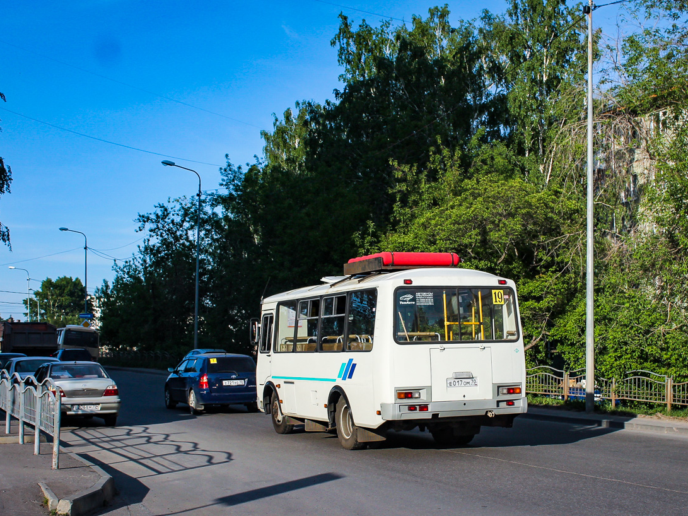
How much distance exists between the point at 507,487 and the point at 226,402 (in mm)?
11917

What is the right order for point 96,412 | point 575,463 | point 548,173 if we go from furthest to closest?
point 548,173, point 96,412, point 575,463

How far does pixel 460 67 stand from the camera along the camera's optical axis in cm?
3936

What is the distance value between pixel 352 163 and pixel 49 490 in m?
33.5

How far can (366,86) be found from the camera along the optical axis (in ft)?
134

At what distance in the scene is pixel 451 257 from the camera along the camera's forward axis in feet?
42.9

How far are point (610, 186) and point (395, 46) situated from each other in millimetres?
24456

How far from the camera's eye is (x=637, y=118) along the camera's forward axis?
20372mm

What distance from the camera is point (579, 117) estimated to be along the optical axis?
2178 centimetres

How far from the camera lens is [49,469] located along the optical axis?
9.58 metres

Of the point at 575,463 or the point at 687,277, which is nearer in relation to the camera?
the point at 575,463

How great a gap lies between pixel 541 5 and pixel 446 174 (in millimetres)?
13362

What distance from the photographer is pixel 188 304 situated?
171 feet

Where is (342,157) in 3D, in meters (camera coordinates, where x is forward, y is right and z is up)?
(40.30, -0.06, 5.52)

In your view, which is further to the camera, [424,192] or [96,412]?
[424,192]

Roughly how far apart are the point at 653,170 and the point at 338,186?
17.8 metres

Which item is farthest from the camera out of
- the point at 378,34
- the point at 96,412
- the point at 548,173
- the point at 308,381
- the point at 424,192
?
the point at 378,34

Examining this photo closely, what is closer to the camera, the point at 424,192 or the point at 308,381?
the point at 308,381

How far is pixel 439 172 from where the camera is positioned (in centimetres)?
2947

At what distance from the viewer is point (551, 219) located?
78.4 ft

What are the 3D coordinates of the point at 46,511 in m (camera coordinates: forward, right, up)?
(7.48, -2.96, -2.53)

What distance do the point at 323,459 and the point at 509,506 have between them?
4.21 meters

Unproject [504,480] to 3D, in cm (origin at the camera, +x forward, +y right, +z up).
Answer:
(877, 193, -269)
